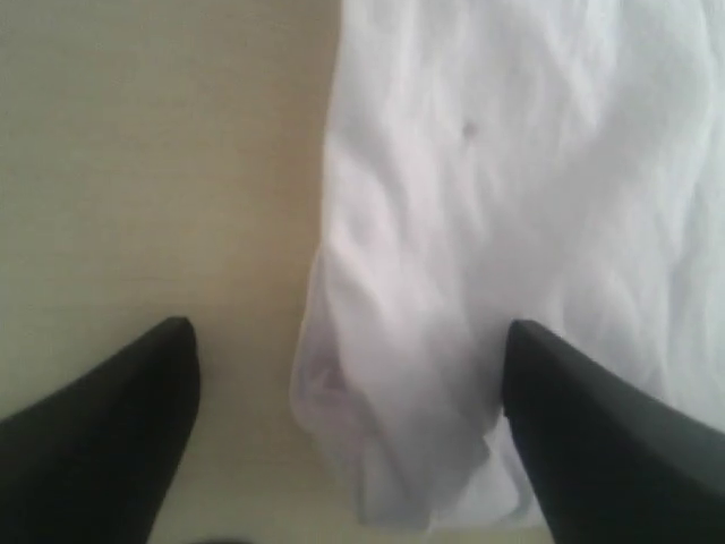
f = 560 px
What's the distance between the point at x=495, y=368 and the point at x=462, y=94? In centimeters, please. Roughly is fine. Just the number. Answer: 7
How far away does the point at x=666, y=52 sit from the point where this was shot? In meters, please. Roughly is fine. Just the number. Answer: 0.14
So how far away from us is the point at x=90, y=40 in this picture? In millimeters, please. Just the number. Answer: 130
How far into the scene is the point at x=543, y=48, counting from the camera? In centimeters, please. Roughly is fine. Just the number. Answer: 14
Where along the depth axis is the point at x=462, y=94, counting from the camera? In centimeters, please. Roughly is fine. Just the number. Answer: 13
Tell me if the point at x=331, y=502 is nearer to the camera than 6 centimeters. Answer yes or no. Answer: no
